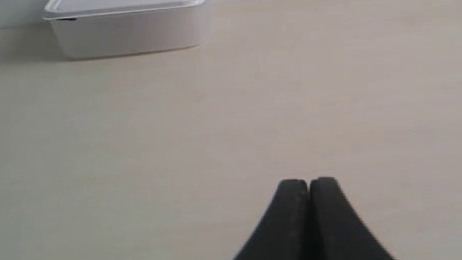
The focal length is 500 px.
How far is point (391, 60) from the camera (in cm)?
53.7
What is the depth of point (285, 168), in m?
0.40
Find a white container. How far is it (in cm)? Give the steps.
Pixel: (129, 10)
Opposite edges: (45, 20), (205, 6)
Size in pixels = sqrt((205 - 45)^2 + (20 - 6)^2) = 161 px
Physical size: about 17.6 cm
Distance = focal length * physical size / size in pixels = 500 * 17.6 / 161 = 54.7 cm
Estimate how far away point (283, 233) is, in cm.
9.0
